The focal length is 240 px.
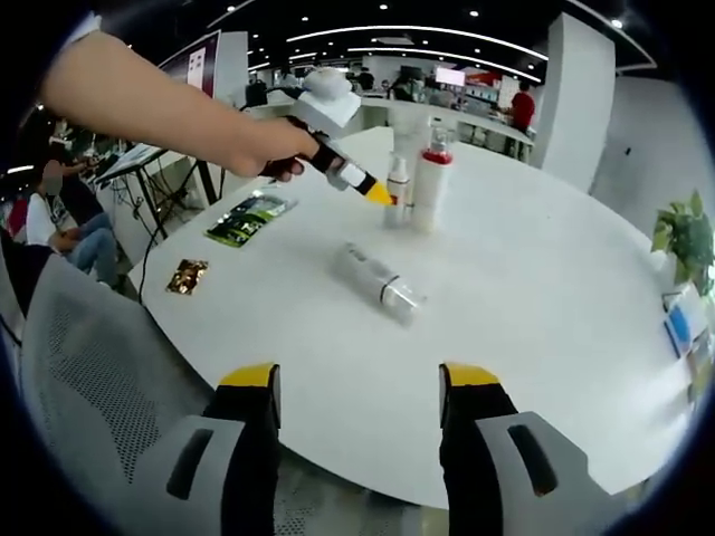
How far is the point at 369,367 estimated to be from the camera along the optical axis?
20.5 centimetres

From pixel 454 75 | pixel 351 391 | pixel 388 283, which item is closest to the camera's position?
pixel 351 391

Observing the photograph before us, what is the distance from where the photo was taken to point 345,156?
24.2cm

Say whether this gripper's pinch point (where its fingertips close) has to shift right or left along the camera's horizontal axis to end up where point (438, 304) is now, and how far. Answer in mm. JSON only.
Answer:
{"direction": "right", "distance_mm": 80}

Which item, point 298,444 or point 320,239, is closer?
point 298,444

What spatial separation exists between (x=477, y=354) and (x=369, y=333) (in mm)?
117

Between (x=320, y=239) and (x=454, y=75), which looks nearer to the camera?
(x=320, y=239)

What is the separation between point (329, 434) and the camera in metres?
0.16

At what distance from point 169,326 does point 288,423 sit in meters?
0.20

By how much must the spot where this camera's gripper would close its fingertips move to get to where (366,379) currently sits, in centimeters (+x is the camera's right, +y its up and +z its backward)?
(-0.5, -5.0, -6.9)

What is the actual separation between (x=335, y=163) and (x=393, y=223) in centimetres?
14.7

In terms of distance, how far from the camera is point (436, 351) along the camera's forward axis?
0.712 ft

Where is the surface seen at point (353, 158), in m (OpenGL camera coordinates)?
(-0.018, 0.300, -0.625)

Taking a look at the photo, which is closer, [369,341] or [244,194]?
[369,341]

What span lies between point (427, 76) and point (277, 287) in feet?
18.19

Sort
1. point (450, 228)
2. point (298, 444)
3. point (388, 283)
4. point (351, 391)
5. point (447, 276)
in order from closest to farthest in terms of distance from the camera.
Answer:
point (298, 444), point (351, 391), point (388, 283), point (447, 276), point (450, 228)

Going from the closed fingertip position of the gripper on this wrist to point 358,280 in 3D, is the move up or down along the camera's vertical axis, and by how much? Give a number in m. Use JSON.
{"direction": "up", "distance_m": 0.035}

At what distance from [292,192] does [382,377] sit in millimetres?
398

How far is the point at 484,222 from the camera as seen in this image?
39.7cm

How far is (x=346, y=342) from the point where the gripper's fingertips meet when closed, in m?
0.10

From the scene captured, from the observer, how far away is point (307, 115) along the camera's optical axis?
0.21 m

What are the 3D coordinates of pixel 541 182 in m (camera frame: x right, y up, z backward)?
(0.674, 0.302, -0.650)

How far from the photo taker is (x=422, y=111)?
262mm

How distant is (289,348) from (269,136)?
0.686 ft

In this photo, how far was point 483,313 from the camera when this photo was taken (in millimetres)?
250

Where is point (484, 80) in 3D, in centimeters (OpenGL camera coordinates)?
(294.1, 432.8, -374.4)

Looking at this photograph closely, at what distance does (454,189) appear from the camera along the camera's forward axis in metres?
0.50
